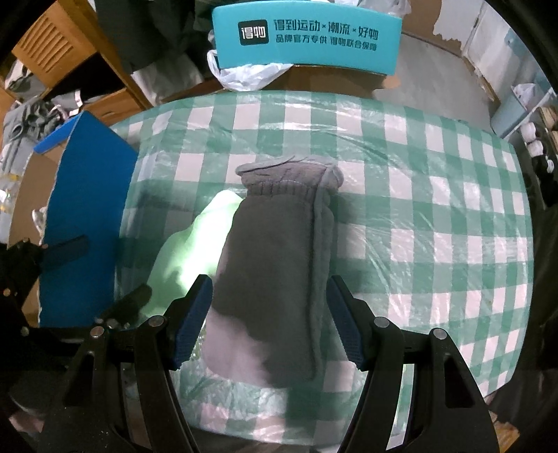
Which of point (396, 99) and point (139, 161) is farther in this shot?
point (396, 99)

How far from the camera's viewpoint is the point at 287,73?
1.126ft

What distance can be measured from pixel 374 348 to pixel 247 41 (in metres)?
0.440

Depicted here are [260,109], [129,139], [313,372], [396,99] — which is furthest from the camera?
[396,99]

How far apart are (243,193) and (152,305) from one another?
0.150 metres

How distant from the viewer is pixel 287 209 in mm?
157

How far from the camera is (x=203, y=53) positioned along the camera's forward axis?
55.3cm

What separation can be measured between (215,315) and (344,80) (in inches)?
18.46

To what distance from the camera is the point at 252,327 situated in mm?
157

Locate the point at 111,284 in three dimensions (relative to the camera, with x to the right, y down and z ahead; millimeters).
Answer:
(-194, 73, 203)

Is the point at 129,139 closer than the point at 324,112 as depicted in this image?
No

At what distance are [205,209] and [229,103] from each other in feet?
0.447

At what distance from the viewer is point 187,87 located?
1.993 ft

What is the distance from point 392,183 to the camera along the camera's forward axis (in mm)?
208

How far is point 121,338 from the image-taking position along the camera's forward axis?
63 mm

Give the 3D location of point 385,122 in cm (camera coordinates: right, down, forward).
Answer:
(13.8, -12.2, 20.8)

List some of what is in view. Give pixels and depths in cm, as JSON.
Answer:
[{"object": "green-checked table", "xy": [436, 209], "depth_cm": 19.6}, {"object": "folded grey knit cloth", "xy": [279, 261], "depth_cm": 15.3}, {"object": "light green cloth", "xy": [195, 251], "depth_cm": 18.9}, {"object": "white plastic bag", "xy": [244, 73], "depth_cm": 33.0}]

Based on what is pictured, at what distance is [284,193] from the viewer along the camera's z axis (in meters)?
0.159
